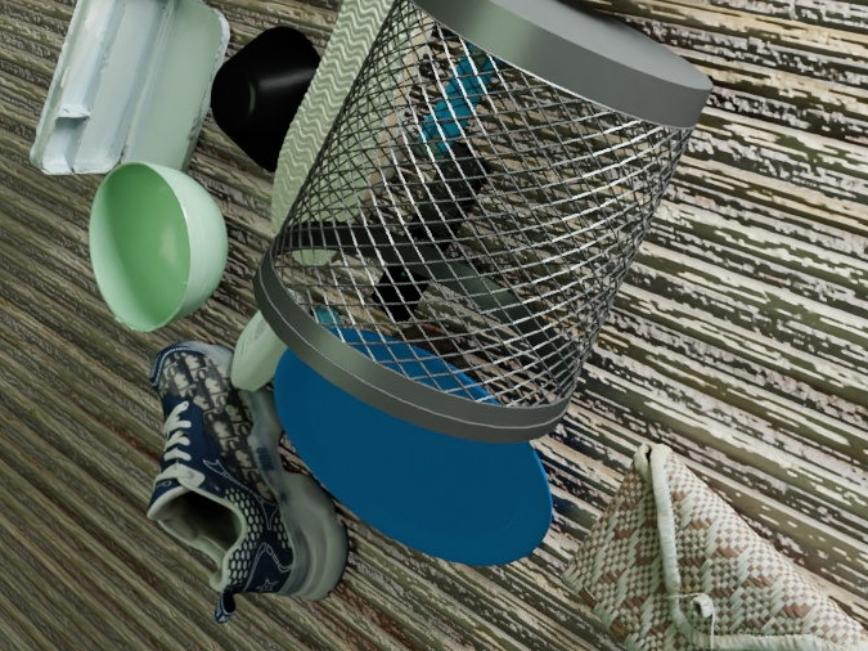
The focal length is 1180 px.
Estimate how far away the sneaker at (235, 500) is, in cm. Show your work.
Edge pixels: (167, 346), (316, 600)
Physical size parallel to the image plane ≈ 24.7 cm
Size in the image = √((316 - 167)² + (600 - 346)²) = 294 px
Depth = focal length × physical size / size in the image = 1180 × 24.7 / 294 = 99.1 cm
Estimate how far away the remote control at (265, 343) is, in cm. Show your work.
Edge pixels: (287, 288), (239, 389)
Physical size parallel to the image plane ≈ 9.3 cm
Size in the image = √((287 - 239)² + (389 - 288)²) = 112 px
Depth = focal length × physical size / size in the image = 1180 × 9.3 / 112 = 98.0 cm
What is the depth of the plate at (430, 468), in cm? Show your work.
Edge pixels: (281, 359), (545, 534)
Physical size parallel to the image plane ≈ 22.7 cm
Size in the image = √((545 - 281)² + (534 - 359)²) = 317 px
Depth = focal length × physical size / size in the image = 1180 × 22.7 / 317 = 84.5 cm
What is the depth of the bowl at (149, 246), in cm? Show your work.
Edge pixels: (148, 162), (148, 332)
Physical size parallel to the image plane ≈ 15.2 cm
Size in the image = 332 - 162 = 170 px
Depth = focal length × physical size / size in the image = 1180 × 15.2 / 170 = 105.5 cm
